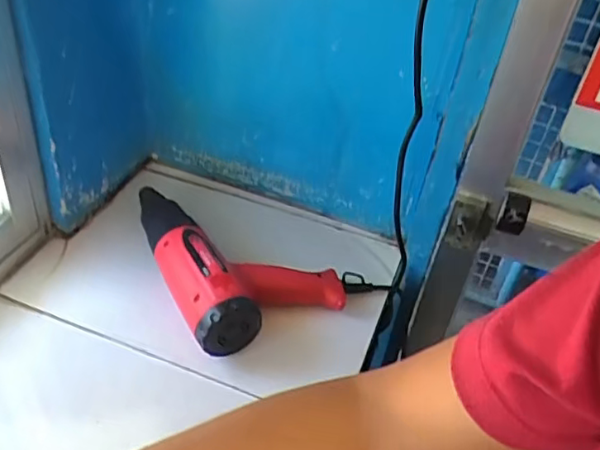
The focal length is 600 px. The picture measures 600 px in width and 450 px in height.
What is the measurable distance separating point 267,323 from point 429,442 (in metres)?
0.41

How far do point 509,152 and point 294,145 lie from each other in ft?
0.99

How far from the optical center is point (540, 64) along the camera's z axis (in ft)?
1.78

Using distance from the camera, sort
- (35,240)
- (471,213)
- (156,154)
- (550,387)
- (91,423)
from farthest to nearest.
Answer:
(156,154) > (35,240) > (471,213) > (91,423) > (550,387)

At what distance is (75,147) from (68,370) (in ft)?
0.89

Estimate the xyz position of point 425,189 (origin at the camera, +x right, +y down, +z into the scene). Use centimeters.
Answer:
(15.0, -4.3, 72.4)

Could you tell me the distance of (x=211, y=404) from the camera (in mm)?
623

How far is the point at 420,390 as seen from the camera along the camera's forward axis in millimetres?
295

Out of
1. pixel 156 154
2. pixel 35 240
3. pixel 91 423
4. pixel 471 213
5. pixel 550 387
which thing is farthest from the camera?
pixel 156 154

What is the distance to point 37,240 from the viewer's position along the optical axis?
0.74 m

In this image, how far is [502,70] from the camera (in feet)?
1.94

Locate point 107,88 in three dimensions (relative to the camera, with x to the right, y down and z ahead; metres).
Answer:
(-0.247, -0.174, 0.770)

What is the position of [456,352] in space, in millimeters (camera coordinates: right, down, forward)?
(73, 60, 282)

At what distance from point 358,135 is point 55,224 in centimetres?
41.2

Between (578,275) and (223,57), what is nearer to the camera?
(578,275)

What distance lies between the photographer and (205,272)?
0.64 meters

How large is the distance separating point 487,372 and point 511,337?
18mm

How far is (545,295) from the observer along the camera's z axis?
26.7cm

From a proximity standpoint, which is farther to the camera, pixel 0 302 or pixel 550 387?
pixel 0 302

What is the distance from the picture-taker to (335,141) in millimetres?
868

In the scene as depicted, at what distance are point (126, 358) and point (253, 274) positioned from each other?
16.3cm

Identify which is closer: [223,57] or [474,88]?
[474,88]

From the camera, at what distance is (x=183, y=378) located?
633mm
